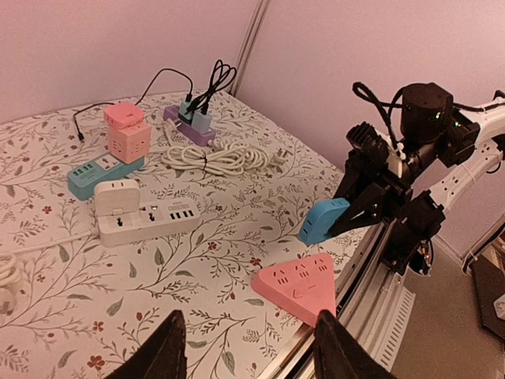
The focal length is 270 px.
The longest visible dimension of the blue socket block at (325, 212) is 6.2cm.
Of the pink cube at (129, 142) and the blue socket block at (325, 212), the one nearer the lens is the blue socket block.
